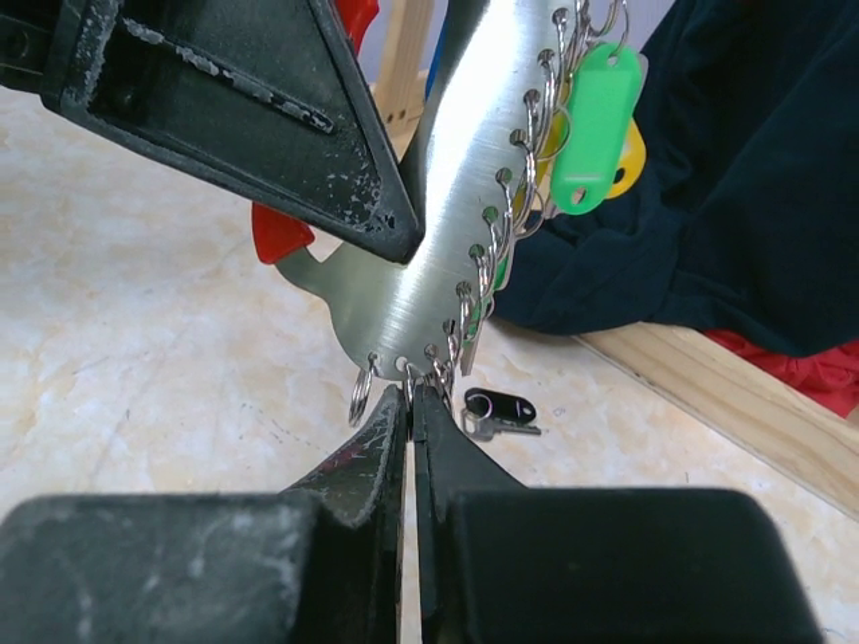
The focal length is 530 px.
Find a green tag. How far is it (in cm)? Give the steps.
Location: (610, 77)
Edges: (569, 213), (617, 49)
Size in pixels = √((617 − 569)² + (213 − 49)²) = 171 px
Actual size ≈ 4.5 cm
Distance = focal length × actual size ÷ size in pixels = 530 × 4.5 ÷ 171 = 13.9 cm
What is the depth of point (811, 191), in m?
0.302
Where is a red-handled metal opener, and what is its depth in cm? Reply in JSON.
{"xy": [282, 234], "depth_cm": 15.4}
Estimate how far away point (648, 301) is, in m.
0.354
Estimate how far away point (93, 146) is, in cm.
43.5
